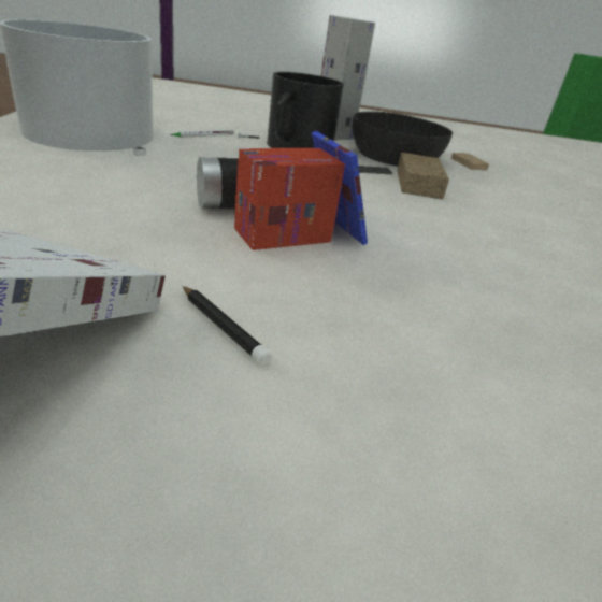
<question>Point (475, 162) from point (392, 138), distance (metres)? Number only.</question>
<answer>0.148</answer>
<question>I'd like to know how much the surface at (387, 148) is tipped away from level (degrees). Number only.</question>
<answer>70</answer>
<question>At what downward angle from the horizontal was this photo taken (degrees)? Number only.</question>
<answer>32</answer>
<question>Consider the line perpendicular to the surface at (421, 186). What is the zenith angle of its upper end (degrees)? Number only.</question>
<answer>90</answer>
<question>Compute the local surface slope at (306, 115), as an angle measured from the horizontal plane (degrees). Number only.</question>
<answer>90</answer>
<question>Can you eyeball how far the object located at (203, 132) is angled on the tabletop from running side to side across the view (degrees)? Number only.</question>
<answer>38</answer>
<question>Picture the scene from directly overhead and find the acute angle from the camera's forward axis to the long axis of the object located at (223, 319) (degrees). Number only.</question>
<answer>47</answer>
